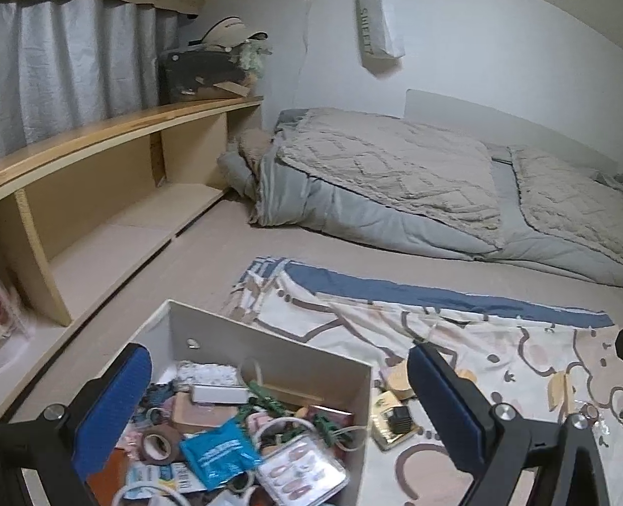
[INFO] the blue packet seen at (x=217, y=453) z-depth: 9.4 inches
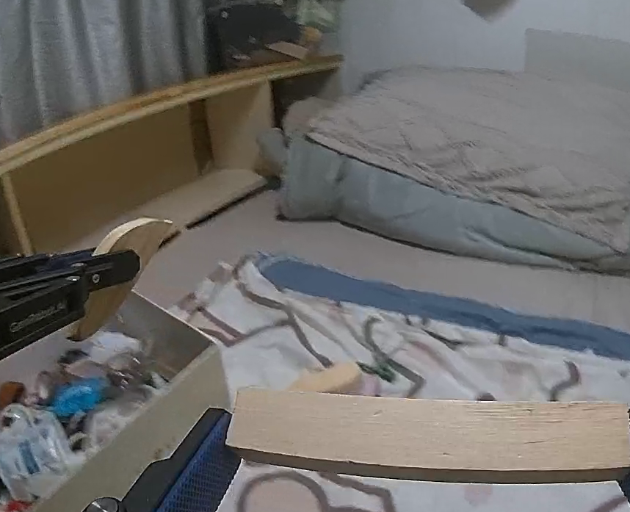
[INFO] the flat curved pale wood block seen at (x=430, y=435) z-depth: 3.6 inches
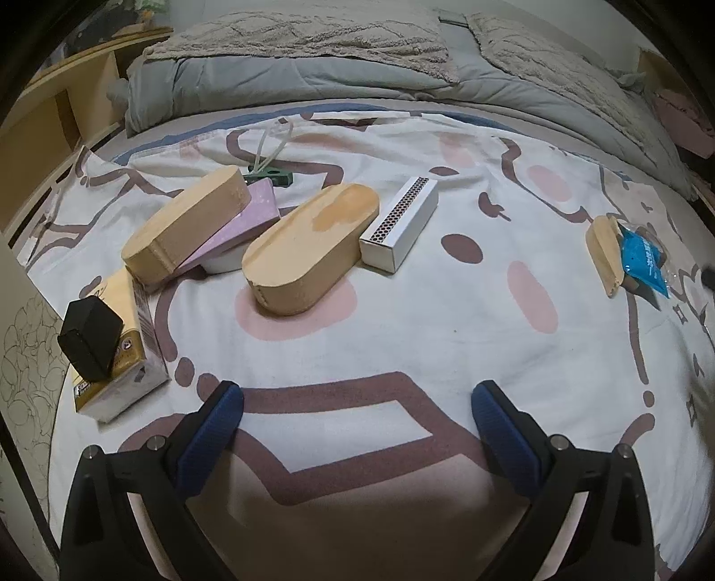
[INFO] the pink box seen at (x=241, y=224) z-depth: 5.5 inches
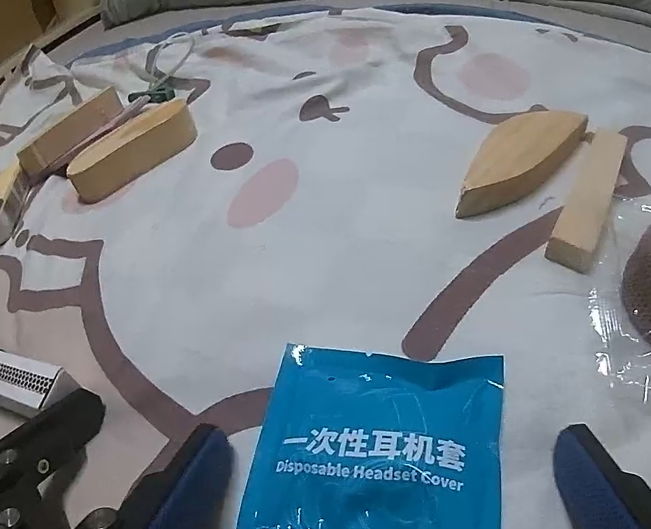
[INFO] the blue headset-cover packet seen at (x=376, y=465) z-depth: 3.6 inches
